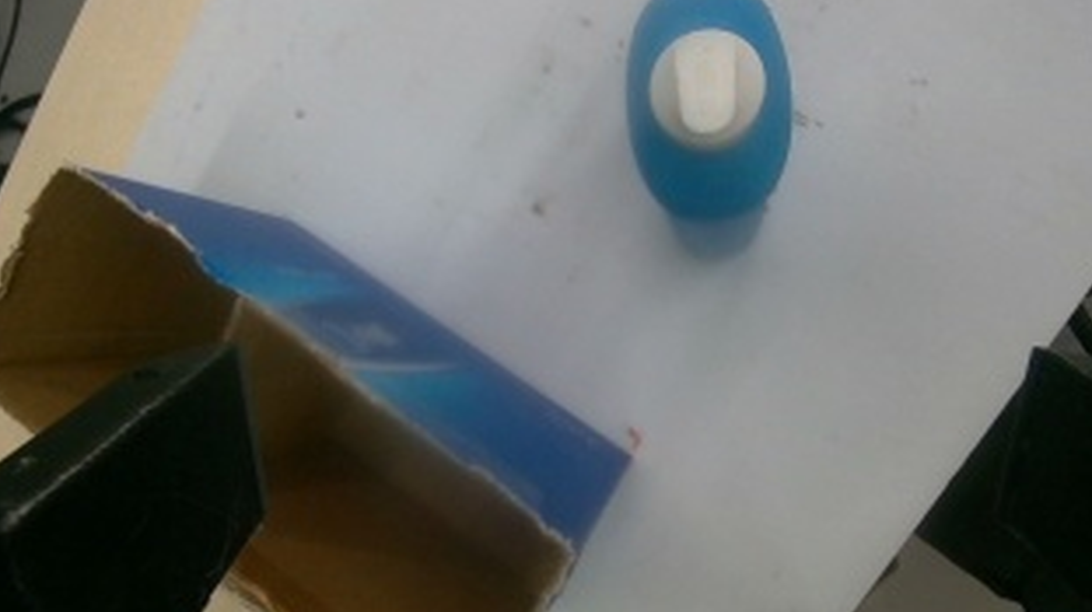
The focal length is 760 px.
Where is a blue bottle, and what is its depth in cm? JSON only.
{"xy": [708, 71], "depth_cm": 21.0}
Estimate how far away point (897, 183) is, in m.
0.382
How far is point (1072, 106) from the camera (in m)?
0.364
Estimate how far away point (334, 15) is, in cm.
44.0
